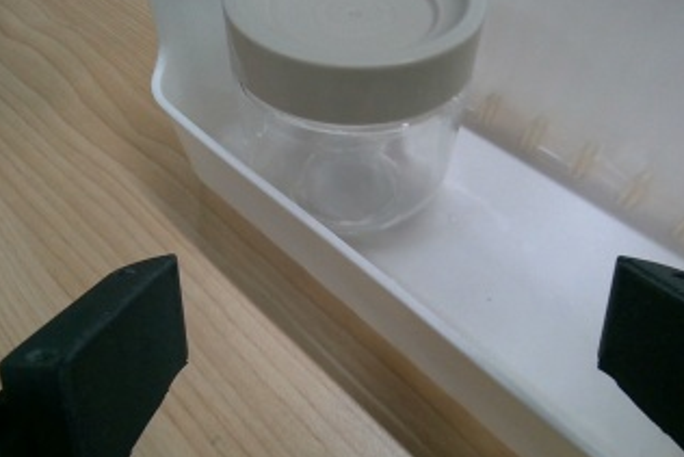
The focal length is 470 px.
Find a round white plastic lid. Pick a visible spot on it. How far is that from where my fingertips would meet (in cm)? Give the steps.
Where the fingertips would meet: pixel (387, 276), depth: about 11.2 cm
Round white plastic lid: pixel (351, 57), depth: about 12.4 cm
Forward = object depth - fingertip depth = 12.4 - 11.2 = 1.2 cm
Right of the fingertips: about -0.8 cm
Down from the fingertips: about -5.7 cm
Straight-line distance = sqrt(forward^2 + right^2 + down^2) = sqrt(1.2^2 + (-0.8)^2 + (-5.7)^2) = 5.9 cm
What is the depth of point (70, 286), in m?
0.18
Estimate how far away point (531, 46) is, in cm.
20.2
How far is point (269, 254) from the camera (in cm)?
19.5
